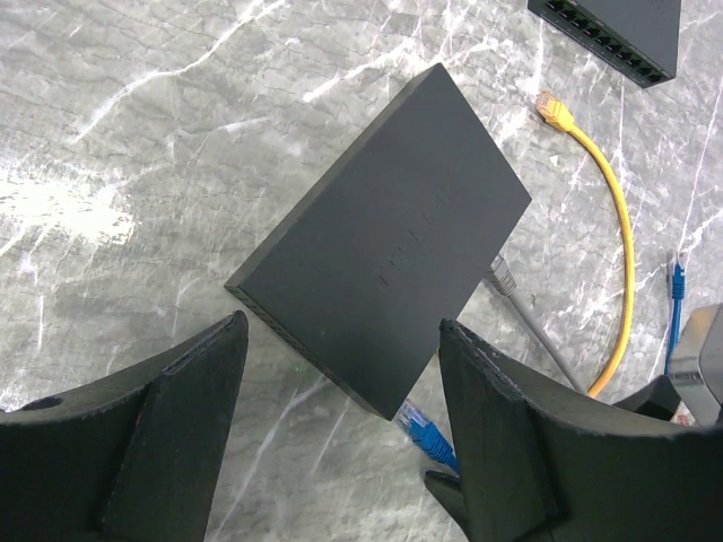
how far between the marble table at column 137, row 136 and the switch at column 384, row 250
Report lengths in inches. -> 4.6
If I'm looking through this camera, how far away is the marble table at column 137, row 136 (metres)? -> 0.180
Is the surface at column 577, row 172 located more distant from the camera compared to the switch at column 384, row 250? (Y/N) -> Y
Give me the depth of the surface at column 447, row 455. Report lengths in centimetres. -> 25.2
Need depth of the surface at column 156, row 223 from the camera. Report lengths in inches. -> 7.2
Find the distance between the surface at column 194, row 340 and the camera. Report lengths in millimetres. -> 117
